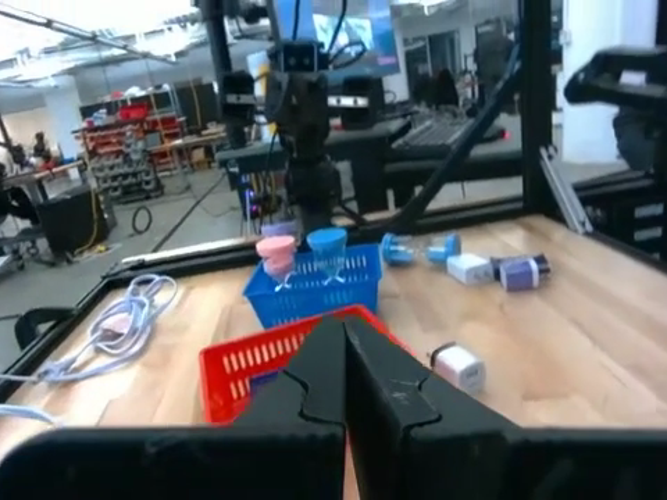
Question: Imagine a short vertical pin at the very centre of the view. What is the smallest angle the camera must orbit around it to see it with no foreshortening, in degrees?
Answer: 20 degrees

